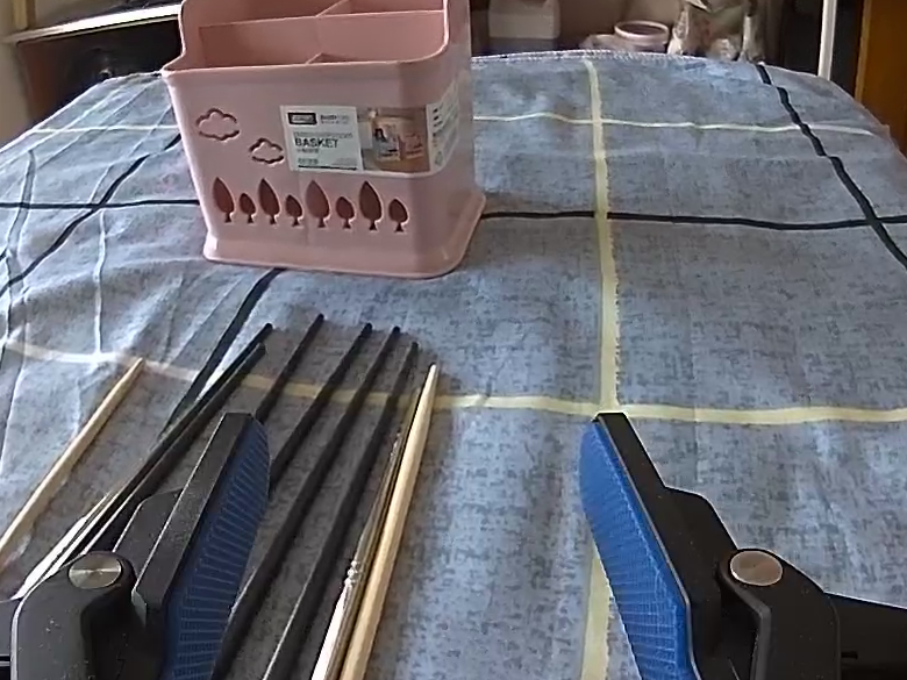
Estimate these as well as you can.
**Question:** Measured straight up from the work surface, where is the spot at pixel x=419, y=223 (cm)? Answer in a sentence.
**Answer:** Its height is 2.3 cm.

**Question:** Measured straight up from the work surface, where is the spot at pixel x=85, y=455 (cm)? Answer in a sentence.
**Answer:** It's 0.0 cm up.

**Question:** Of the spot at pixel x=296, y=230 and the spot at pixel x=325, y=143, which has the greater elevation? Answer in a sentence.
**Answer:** The spot at pixel x=325, y=143 is higher.

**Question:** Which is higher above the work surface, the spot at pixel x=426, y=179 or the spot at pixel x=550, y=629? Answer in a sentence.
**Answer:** The spot at pixel x=426, y=179 is higher.

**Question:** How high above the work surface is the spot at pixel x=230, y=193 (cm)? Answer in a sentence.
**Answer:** It's 3.2 cm up.

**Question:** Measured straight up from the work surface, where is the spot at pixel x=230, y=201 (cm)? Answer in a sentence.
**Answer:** Its height is 2.8 cm.

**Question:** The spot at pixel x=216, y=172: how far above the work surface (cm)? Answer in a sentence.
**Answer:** Its height is 4.8 cm.

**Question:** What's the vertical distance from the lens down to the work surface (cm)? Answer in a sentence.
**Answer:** The camera is at 18.9 cm.

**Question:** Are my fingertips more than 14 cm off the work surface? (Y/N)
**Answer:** N

